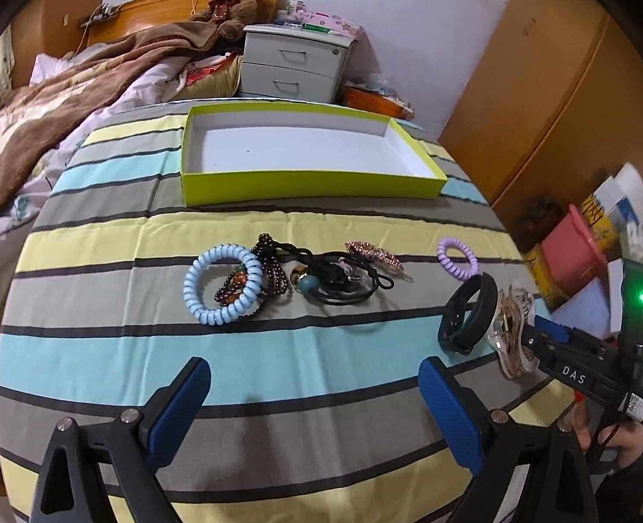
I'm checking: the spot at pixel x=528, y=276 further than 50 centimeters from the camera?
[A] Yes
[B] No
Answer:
[B]
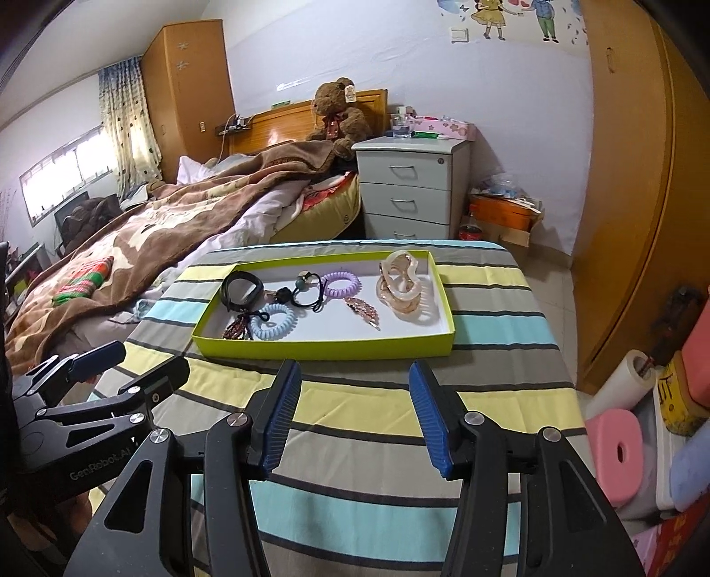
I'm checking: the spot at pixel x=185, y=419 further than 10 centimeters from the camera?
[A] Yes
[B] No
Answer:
[A]
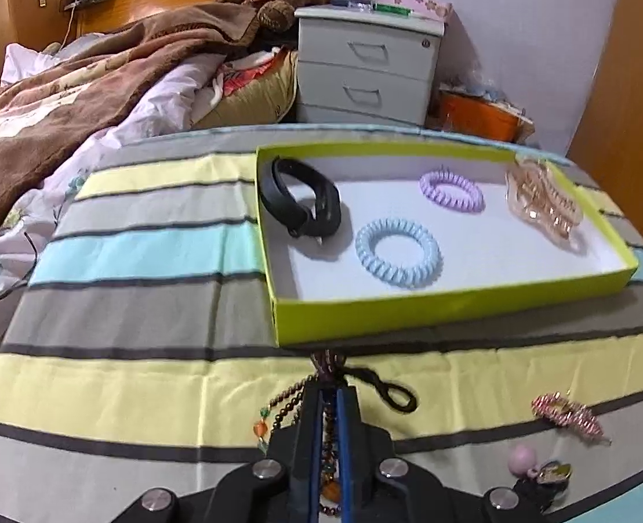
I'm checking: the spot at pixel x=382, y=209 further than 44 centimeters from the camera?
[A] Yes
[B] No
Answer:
[B]
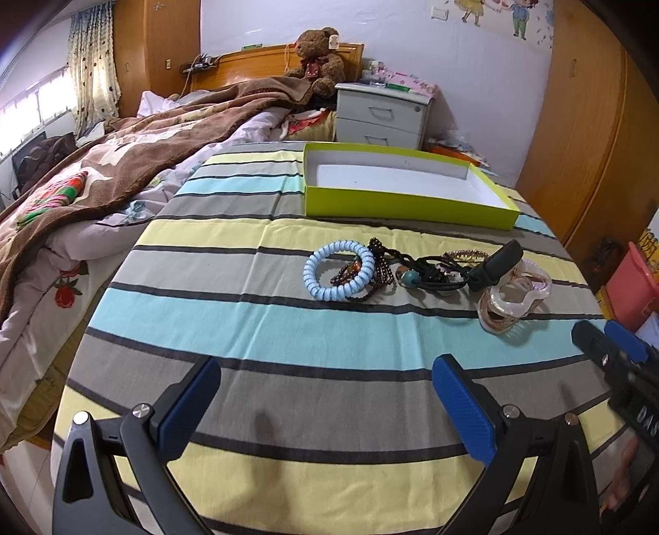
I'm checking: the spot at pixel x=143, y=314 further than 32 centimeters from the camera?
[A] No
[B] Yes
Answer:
[A]
